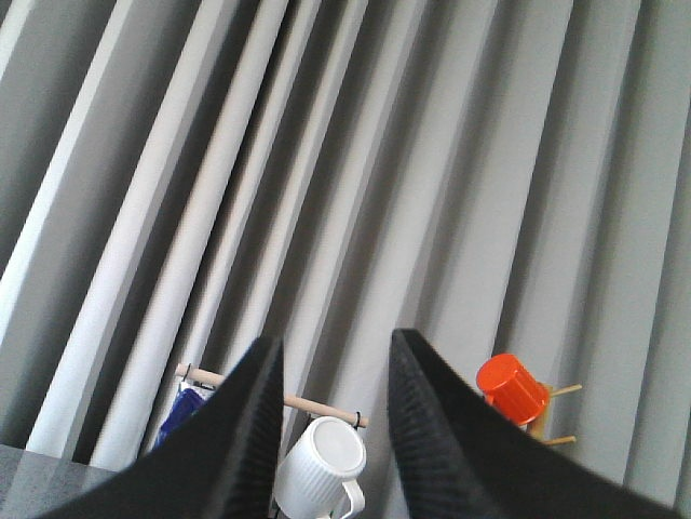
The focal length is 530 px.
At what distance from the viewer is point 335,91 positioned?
84.9 cm

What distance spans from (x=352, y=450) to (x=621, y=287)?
2.091 feet

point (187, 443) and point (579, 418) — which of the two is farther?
point (579, 418)

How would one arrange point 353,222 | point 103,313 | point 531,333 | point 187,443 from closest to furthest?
point 187,443, point 103,313, point 353,222, point 531,333

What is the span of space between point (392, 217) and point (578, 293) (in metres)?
0.366

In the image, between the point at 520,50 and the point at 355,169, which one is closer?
the point at 355,169

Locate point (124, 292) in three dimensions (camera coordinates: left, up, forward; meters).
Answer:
(0.308, -0.079, 0.741)

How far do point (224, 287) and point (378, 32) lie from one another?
485mm

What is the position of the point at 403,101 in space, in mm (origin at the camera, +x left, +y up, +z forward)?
(-98, 229, 901)

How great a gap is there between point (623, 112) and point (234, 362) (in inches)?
33.02

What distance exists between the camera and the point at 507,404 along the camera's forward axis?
27.69 inches

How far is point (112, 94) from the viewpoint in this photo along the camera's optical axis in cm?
77.5

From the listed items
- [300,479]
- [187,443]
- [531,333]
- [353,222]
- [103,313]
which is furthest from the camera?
[531,333]

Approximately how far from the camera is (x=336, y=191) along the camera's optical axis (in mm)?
835

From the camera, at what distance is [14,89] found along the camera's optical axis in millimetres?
733

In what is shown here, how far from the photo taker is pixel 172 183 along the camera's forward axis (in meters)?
0.790

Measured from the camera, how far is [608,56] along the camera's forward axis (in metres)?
0.964

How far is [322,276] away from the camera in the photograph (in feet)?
2.665

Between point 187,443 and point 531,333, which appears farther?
point 531,333

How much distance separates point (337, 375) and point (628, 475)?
58.2 cm

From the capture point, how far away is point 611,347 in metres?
0.961

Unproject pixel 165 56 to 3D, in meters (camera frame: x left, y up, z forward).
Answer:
(0.284, 0.282, 0.839)

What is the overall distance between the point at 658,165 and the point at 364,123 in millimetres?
567
